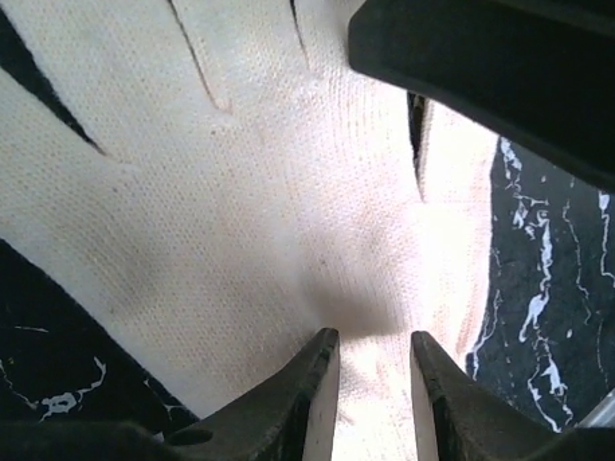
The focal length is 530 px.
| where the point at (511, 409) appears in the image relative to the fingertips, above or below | below |
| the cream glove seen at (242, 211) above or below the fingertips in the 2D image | above |
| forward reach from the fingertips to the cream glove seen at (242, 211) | 1.5 cm |
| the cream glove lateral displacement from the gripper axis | left 3.3 cm |
